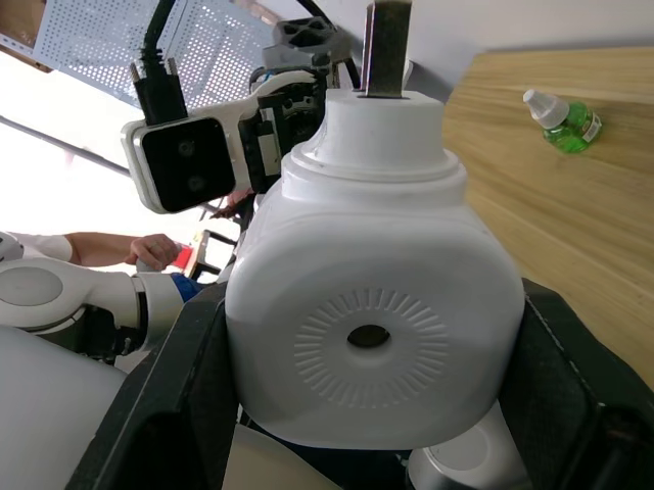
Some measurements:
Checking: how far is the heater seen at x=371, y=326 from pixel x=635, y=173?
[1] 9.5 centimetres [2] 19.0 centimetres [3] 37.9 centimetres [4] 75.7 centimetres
3
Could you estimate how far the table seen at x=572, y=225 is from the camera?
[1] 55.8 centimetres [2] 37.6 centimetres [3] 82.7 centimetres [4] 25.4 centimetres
2
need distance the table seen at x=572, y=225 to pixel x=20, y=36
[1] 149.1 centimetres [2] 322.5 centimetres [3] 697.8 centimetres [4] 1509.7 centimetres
1
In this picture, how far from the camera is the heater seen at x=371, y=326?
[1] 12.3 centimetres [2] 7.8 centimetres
2
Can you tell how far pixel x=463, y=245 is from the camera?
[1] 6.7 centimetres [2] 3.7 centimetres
1
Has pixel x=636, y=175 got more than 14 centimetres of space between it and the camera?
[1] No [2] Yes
2
